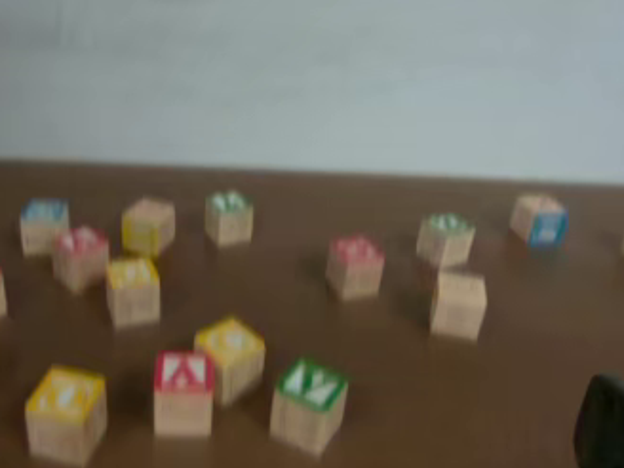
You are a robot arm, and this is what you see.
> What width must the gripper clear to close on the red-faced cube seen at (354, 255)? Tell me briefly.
The red-faced cube seen at (354, 255): about 0.039 m.
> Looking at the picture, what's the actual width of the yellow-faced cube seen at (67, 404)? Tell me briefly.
Looks like 0.041 m.
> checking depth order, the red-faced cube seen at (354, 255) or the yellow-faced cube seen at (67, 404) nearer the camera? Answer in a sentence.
The nearer one is the yellow-faced cube.
